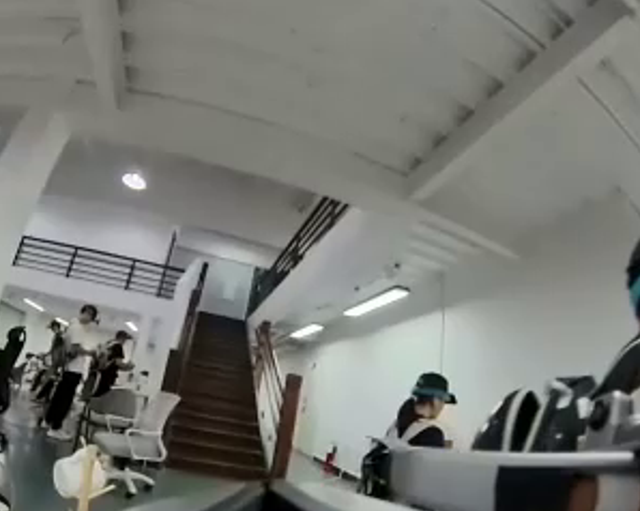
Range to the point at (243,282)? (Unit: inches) approx. 189.3 in
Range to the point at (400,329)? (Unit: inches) approx. 158.4 in
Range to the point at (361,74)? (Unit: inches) approx. 67.8 in
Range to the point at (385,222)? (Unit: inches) approx. 109.7 in
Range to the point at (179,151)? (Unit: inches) approx. 74.9 in
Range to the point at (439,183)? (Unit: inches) approx. 83.8 in
